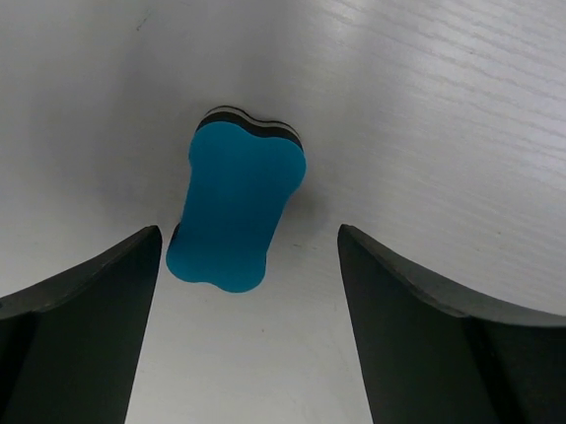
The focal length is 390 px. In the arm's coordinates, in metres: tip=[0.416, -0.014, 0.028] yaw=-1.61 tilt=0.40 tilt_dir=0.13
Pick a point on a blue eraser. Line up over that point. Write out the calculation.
Blue eraser: at (247, 160)
Where the gripper would land: (248, 237)
Error right in the picture ≈ 0.000 m
Error up in the picture ≈ 0.034 m
Picture right, in the arm's axes = (cos(yaw), sin(yaw)) = (cos(-1.61), sin(-1.61)) = (-0.039, -0.999)
Picture up, in the arm's axes = (-sin(yaw), cos(yaw)) = (0.999, -0.039)
Move = error right × picture right + error up × picture up = 0.000 × (-0.039, -0.999) + 0.034 × (0.999, -0.039) = (0.034, -0.001) m
Goal = tip + move = (0.416, -0.014) + (0.034, -0.001) = (0.450, -0.015) m
Length of the move = √(0.034² + (-0.001)²) = 0.034 m
Lined up before the move (within 0.02 m)? 0.034 ≥ 0.02, so no
